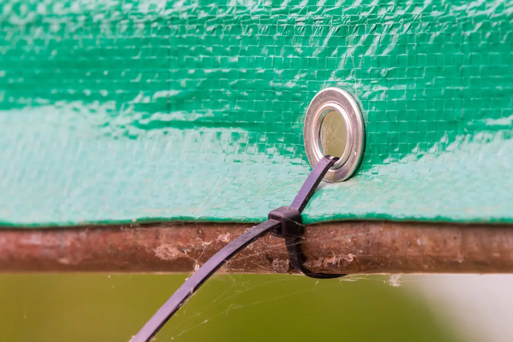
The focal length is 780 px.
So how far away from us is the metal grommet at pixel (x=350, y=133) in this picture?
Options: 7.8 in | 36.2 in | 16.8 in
7.8 in
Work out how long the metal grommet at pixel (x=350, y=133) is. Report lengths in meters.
0.024 m
